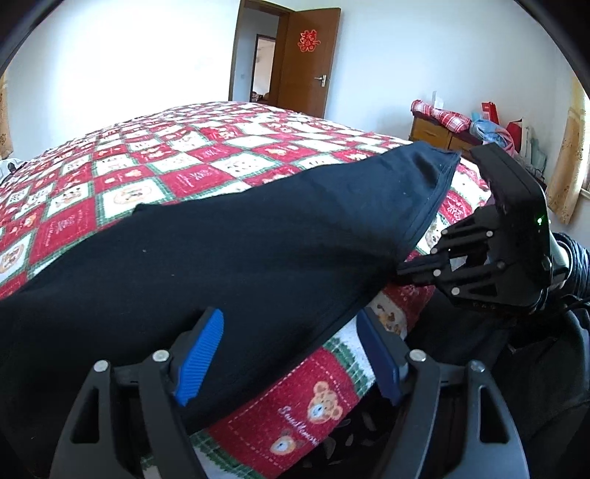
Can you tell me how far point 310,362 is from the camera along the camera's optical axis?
0.440 feet

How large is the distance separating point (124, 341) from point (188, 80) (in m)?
2.623

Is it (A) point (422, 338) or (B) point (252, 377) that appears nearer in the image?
(B) point (252, 377)

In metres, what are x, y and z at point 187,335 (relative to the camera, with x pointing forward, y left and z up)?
(0.088, 0.044, -0.037)

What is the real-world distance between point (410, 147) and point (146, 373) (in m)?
0.524

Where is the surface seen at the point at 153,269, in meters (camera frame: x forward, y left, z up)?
(0.135, 0.092, -0.012)

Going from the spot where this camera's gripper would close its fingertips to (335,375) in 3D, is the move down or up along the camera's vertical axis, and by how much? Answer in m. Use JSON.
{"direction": "down", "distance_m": 0.048}

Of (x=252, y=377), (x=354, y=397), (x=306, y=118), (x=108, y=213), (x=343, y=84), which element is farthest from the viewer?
(x=343, y=84)

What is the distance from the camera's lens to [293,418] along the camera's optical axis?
0.365 feet

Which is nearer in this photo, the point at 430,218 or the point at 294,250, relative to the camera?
the point at 294,250

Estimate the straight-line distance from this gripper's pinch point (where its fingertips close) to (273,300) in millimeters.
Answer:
17

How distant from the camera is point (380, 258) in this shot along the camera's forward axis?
0.640 feet

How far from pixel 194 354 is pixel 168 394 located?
0.025 m

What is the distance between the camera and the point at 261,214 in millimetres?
196

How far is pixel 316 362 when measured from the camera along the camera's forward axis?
0.135 meters

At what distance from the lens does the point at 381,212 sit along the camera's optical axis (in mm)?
243

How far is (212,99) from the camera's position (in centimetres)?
203.9

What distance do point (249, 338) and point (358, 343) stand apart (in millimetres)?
79

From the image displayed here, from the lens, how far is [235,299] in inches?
5.45

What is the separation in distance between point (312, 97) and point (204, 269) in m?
2.903

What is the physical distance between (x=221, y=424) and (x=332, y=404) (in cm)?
7.5

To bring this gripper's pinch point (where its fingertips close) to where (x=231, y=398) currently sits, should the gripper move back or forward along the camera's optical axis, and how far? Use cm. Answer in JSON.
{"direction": "back", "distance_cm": 2.6}

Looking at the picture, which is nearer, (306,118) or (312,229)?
(312,229)

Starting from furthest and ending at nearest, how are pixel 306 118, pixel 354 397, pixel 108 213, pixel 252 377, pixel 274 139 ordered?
pixel 306 118
pixel 274 139
pixel 108 213
pixel 354 397
pixel 252 377

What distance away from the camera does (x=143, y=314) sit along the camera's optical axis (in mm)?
112

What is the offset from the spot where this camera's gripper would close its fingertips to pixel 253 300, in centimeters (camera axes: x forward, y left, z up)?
(1.1, 2.2, 0.4)

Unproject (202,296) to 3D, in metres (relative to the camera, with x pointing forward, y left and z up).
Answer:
(0.134, 0.053, -0.028)
